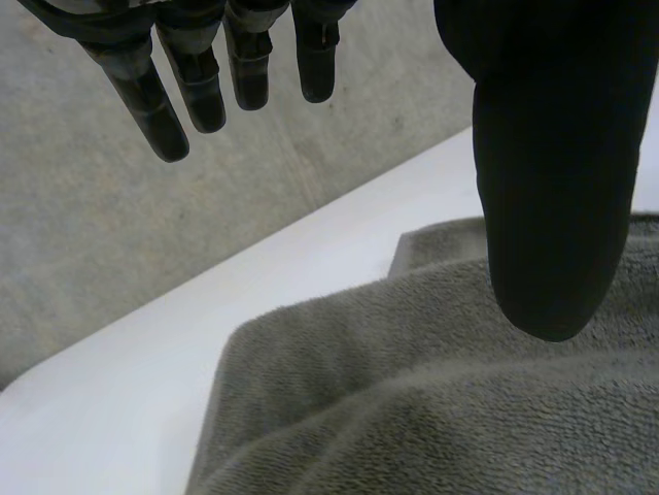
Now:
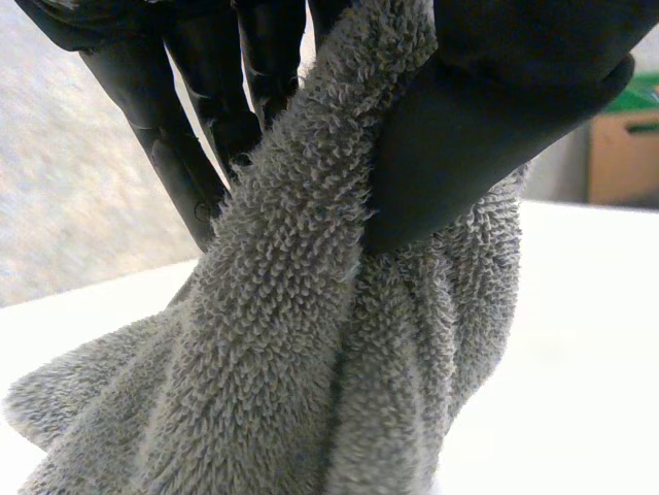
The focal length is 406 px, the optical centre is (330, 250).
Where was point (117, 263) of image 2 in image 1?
[235, 235]
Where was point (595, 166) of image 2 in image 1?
out of view
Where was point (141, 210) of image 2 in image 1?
[243, 176]
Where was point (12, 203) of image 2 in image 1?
[127, 200]
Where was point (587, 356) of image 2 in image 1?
out of view
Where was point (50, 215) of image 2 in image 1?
[163, 202]
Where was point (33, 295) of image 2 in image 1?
[170, 283]
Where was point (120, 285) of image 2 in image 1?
[245, 256]
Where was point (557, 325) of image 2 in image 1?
out of view
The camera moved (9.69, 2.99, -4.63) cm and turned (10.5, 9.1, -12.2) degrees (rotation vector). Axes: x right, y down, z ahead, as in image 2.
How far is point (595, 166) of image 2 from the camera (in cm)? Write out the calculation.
In image 1: out of view, so can't triangulate
Depth by eye ≈ 137.0 cm
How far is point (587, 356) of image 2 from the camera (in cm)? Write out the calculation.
In image 1: out of view, so can't triangulate
Depth by eye ≈ 41.9 cm
